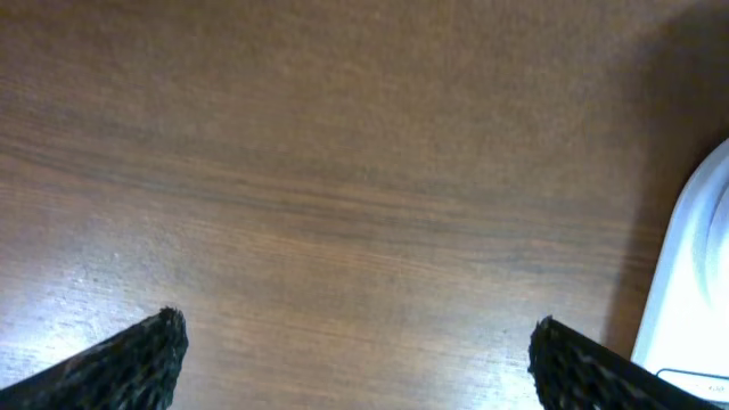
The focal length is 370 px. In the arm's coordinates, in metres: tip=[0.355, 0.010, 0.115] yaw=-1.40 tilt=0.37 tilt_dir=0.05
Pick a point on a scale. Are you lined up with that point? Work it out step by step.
Scale: at (681, 343)
Spot straight below the gripper: (354, 243)
Gap right in the image ≈ 0.191 m
Gap up in the image ≈ -0.055 m
Image right, in the arm's axes = (cos(yaw), sin(yaw)) = (cos(-1.40), sin(-1.40)) = (0.170, -0.985)
Image up, in the arm's axes = (-sin(yaw), cos(yaw)) = (0.985, 0.170)
Move = gap right × image right + gap up × image up = 0.191 × (0.170, -0.985) + (-0.055) × (0.985, 0.170) = (-0.022, -0.197) m
Target = tip + move = (0.355, 0.010) + (-0.022, -0.197) = (0.333, -0.187) m
Length of the move = √((-0.022)² + (-0.197)²) = 0.198 m
Lined up (within 0.02 m)? 0.198 ≥ 0.02, so no
